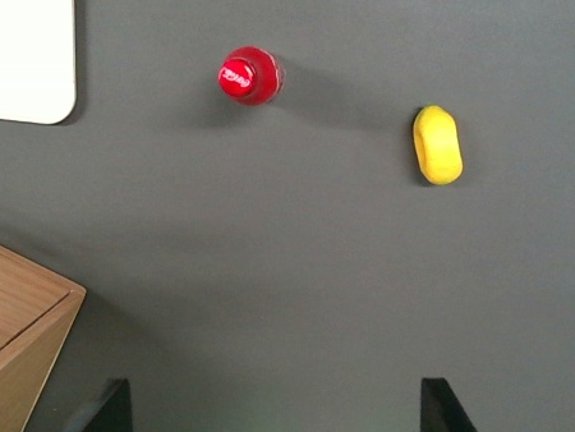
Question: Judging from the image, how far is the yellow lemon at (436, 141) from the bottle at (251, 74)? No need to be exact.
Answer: Around 226 millimeters.

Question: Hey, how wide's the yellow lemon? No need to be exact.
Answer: I'd put it at 44 millimeters.

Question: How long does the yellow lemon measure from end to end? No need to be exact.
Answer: It's about 82 millimeters long.

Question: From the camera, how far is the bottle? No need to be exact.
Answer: Around 360 millimeters.

